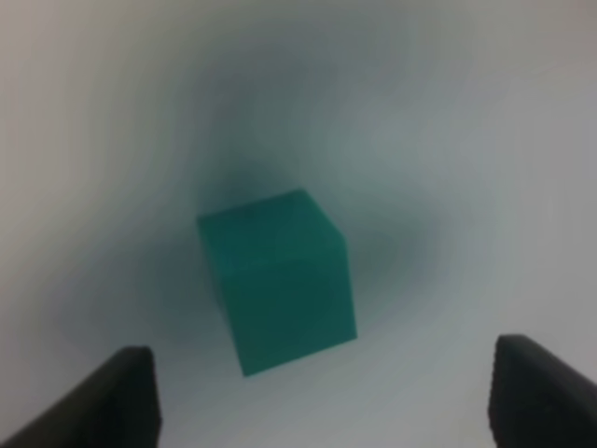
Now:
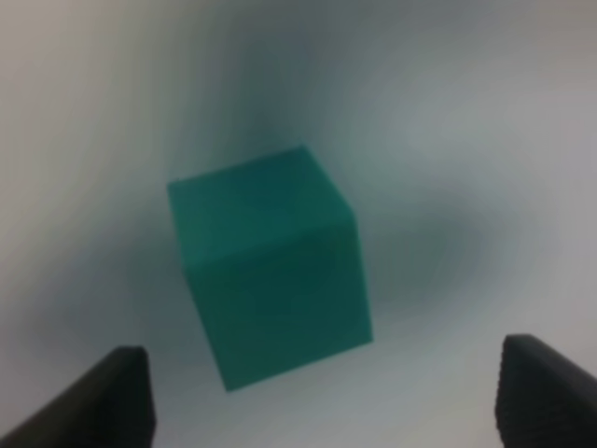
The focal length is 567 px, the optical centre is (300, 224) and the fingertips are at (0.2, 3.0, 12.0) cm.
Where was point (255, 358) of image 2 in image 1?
[264, 347]
